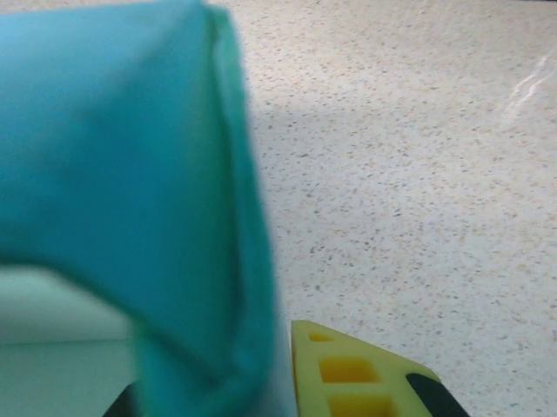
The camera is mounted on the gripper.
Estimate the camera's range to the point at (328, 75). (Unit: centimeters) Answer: ~38 cm
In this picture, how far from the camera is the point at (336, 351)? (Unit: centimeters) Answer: ~7 cm
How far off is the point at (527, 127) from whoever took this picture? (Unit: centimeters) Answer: ~37 cm
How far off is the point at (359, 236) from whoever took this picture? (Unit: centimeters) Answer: ~29 cm
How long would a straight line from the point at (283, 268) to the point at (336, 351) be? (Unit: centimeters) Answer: ~20 cm
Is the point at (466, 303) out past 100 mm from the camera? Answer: yes
